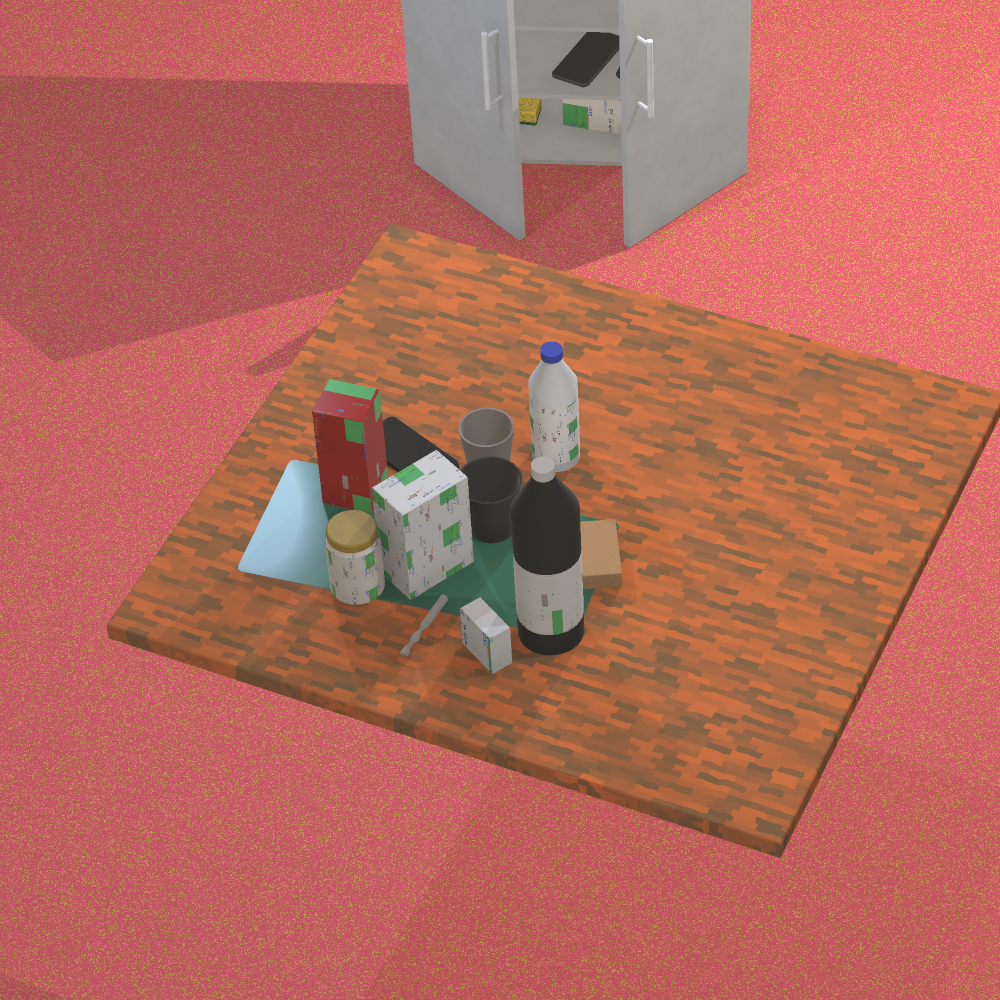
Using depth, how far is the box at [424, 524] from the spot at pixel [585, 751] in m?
around 0.37 m
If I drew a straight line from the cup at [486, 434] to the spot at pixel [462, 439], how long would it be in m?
around 0.07 m
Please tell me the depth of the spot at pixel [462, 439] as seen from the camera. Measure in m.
around 4.59 m
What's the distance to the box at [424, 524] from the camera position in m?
around 4.43 m
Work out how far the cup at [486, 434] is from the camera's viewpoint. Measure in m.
around 4.65 m
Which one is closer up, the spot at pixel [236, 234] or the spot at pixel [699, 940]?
the spot at pixel [699, 940]
